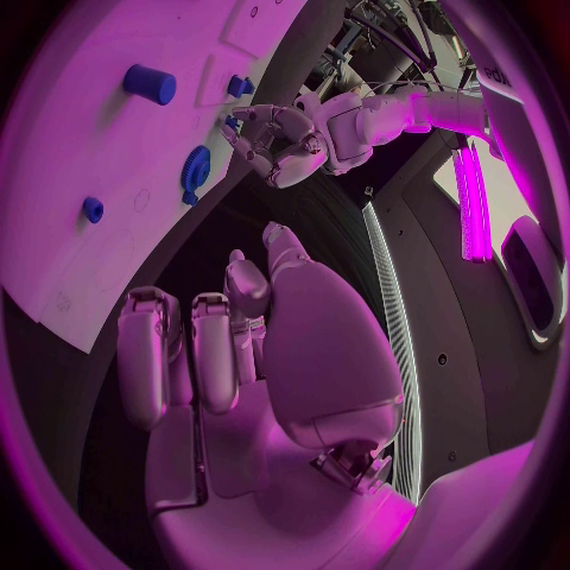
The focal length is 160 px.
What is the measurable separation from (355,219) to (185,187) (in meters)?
2.69

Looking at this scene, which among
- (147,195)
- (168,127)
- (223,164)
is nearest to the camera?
(168,127)

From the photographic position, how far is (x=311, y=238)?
3.878ft

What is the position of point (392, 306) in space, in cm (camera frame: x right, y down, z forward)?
(156.4, 25.3, 190.9)

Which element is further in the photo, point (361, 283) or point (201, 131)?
point (361, 283)

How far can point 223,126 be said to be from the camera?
0.19 meters

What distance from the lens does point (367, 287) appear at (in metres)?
1.69

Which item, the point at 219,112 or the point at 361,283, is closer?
the point at 219,112

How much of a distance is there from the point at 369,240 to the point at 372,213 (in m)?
0.63

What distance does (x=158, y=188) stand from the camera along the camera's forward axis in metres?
0.15

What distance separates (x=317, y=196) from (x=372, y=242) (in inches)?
62.30

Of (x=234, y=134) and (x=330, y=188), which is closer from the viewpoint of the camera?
(x=234, y=134)

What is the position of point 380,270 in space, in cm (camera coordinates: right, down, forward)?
(159.5, -18.2, 225.8)

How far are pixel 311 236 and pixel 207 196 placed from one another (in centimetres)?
96.6

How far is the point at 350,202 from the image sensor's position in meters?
2.63

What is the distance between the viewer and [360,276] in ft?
5.38

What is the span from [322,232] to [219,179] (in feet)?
3.80

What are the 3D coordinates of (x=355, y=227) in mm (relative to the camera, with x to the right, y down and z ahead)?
(1127, -686, 2191)

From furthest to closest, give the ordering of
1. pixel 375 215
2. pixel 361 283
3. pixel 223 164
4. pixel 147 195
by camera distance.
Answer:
pixel 375 215 > pixel 361 283 > pixel 223 164 > pixel 147 195

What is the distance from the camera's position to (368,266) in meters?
1.99

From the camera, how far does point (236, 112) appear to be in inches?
7.09

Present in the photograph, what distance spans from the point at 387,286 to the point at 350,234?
90.0 cm

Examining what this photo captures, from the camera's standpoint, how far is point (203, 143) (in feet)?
0.61
